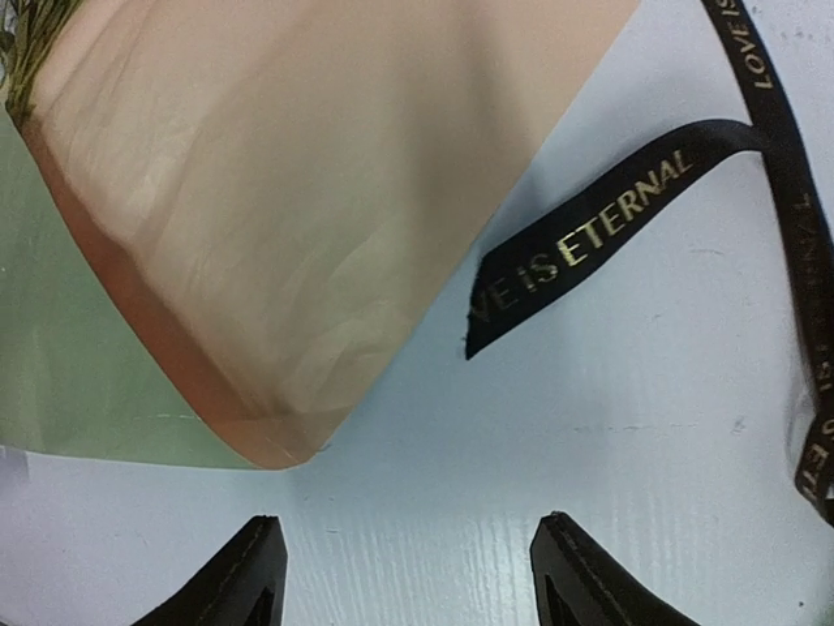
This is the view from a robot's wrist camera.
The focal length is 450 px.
In the pointing direction, the distance still to close between the jaws and the tan paper at pixel 274,175 is 10.9cm.
The tan paper at pixel 274,175 lies to the gripper's left.
The TCP, moving up or down in the tool frame to center on the tan paper at pixel 274,175, needs to go 6.3cm up.
